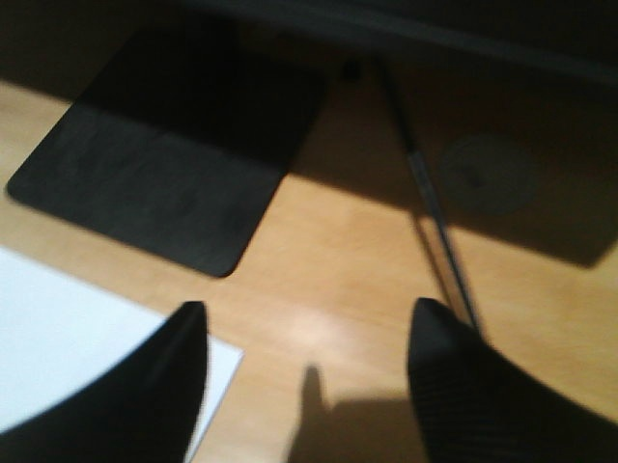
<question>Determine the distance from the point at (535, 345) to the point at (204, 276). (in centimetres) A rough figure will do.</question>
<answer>About 18 centimetres</answer>
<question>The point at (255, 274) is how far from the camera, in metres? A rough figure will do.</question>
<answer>About 0.28 metres</answer>
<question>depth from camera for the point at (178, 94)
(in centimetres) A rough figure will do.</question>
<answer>About 36 centimetres</answer>
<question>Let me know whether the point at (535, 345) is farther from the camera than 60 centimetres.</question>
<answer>No</answer>
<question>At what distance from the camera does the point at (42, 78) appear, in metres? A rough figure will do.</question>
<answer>About 0.38 metres</answer>
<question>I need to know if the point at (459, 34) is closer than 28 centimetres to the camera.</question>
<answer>Yes</answer>
